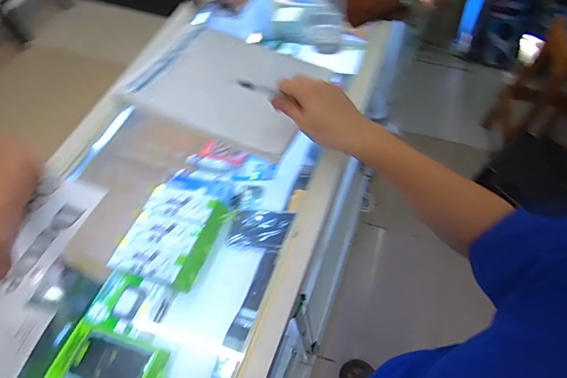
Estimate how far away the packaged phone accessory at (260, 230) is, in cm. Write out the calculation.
Opposite edges: (231, 225), (287, 232)
Actual span: about 11.6 cm
Apparent span = sqrt((287 - 231)^2 + (232 - 225)^2) = 56 px
Focal length: about 370 px
Distance = focal length * actual span / apparent span = 370 * 11.6 / 56 = 76.6 cm
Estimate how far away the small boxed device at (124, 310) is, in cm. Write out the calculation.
Opposite edges: (98, 293), (165, 316)
Actual span: about 13.0 cm
Apparent span = sqrt((165 - 98)^2 + (316 - 293)^2) = 71 px
Distance = focal length * actual span / apparent span = 370 * 13.0 / 71 = 67.7 cm
